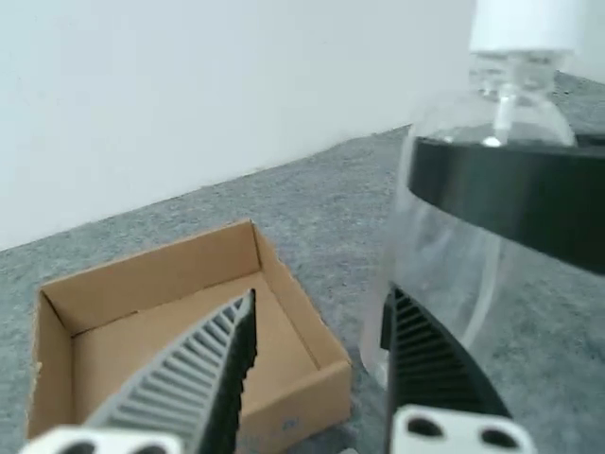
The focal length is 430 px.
> What depth would a depth sensor at the camera report for the box at pixel 142,313? Roughly is fine. Spell it out.
Thirty-five centimetres
> From this vantage point, how far off is the spot at pixel 315,236? Roughly is fine. Spell it out.
Forty-two centimetres
> between the spot at pixel 136,271 and the spot at pixel 51,277 which is further from camera
The spot at pixel 51,277
> Let me know the depth of the spot at pixel 110,114. Roughly is fine. Spell it out.
Forty-three centimetres
> Who's farther from the camera here, the spot at pixel 8,74 or the spot at pixel 544,356?
The spot at pixel 8,74
